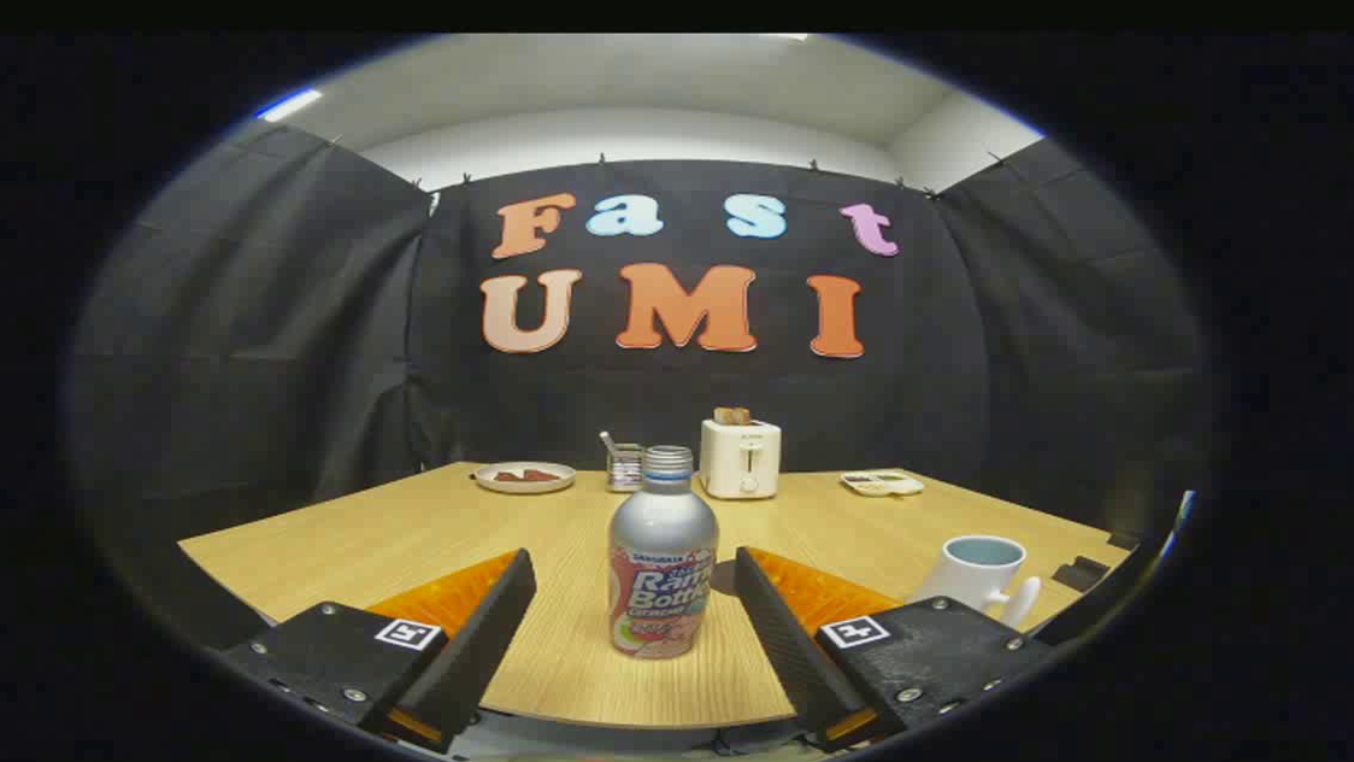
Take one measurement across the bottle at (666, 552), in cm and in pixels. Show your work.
Actual size ~ 6.1 cm
Opposite edges: (608, 552), (716, 552)
Size in pixels = 716 - 608 = 108 px
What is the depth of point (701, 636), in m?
0.238
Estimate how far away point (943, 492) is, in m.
0.549
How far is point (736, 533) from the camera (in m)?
0.470
